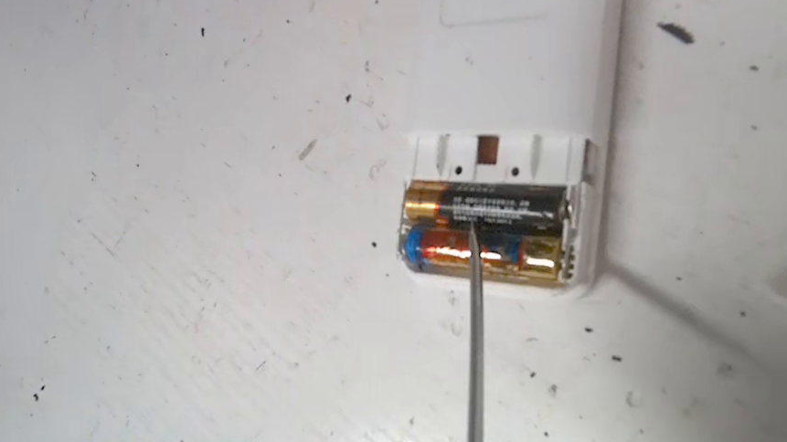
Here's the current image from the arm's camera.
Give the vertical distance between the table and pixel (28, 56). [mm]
0 mm.
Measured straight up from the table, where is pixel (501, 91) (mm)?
16 mm.
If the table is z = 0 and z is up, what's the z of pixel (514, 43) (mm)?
17 mm.
